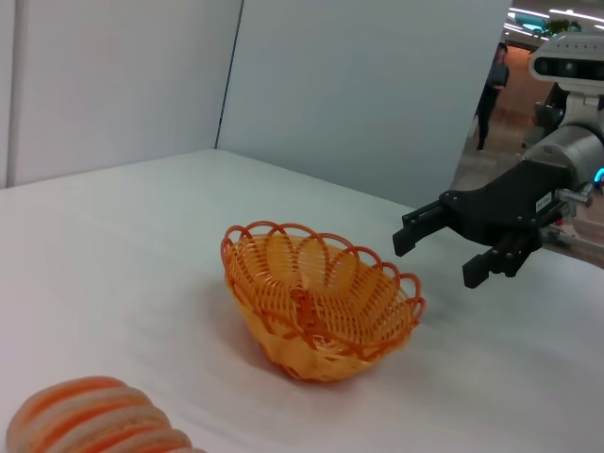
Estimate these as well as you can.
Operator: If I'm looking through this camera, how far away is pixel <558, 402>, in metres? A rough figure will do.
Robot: roughly 0.40 m
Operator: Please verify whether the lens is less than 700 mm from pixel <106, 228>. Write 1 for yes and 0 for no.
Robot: 1
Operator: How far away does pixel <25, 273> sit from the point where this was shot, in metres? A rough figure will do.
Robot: roughly 0.40 m
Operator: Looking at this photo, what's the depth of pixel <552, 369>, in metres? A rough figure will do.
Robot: roughly 0.44 m
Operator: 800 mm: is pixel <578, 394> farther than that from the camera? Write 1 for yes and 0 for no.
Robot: 0
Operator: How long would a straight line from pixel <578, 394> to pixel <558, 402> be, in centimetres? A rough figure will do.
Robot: roughly 3 cm
